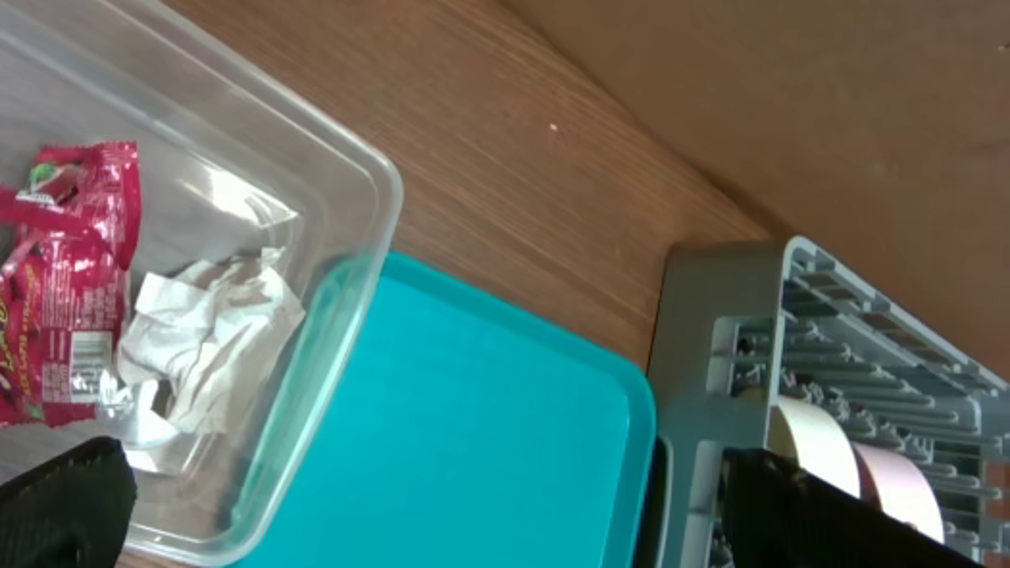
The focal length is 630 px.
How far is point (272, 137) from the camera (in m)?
0.31
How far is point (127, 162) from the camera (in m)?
0.30
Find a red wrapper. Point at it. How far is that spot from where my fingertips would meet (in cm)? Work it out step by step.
Where the fingertips would meet: at (424, 471), depth ~ 9.5 cm
Red wrapper: at (54, 309), depth ~ 28.5 cm
Ahead = object depth - fingertip depth = 28.5 - 9.5 = 19.0 cm
Right of the fingertips ~ -17.2 cm
Down from the fingertips ~ -0.7 cm
Straight-line distance = sqrt(ahead**2 + right**2 + down**2) = sqrt(19.0**2 + (-17.2)**2 + (-0.7)**2) = 25.6 cm
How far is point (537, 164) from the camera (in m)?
0.48
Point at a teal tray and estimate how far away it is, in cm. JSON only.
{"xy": [470, 486], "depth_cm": 41.4}
